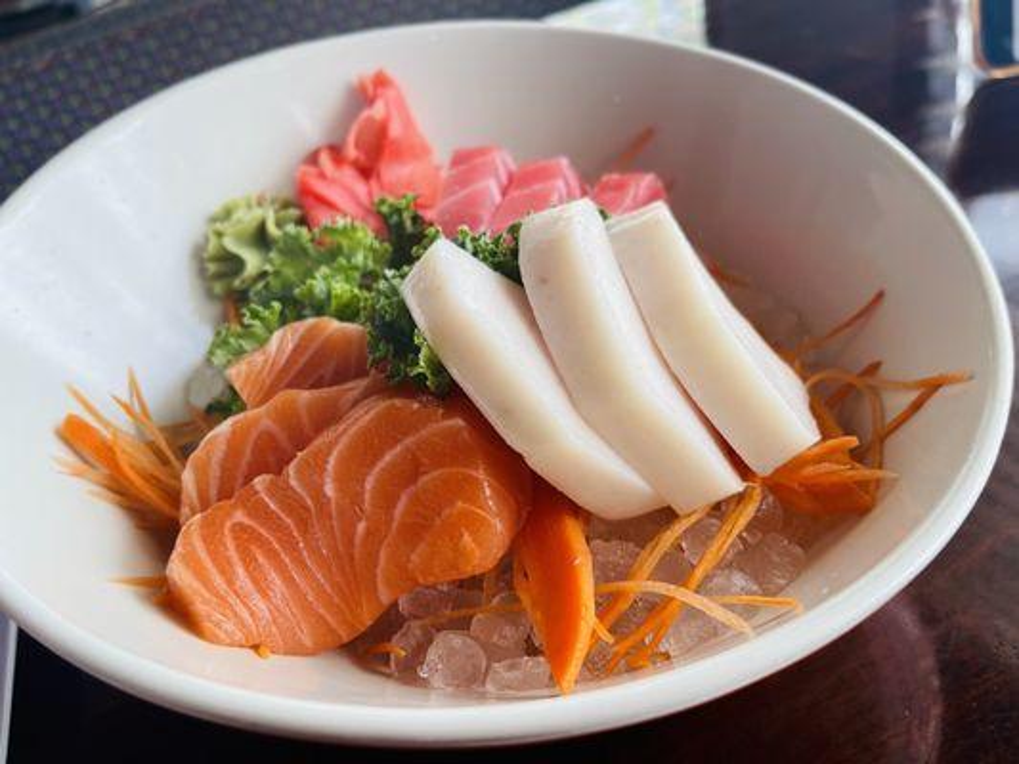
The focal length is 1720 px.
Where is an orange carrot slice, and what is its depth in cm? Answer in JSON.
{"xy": [557, 581], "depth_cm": 30.0}
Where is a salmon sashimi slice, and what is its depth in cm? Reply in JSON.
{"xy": [350, 526], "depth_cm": 31.0}
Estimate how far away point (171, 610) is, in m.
0.310
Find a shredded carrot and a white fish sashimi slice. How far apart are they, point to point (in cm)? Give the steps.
Shredded carrot: pixel (693, 581), depth ≈ 30.4 cm
White fish sashimi slice: pixel (616, 360), depth ≈ 30.6 cm
Offset in the image plane ≈ 4.2 cm
Depth offset = 30.6 - 30.4 = 0.2 cm
Total distance = √(offset in the image plane² + depth offset²) = √(4.2² + 0.2²) = 4.2 cm
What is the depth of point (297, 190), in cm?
42.5
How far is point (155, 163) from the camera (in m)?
0.400
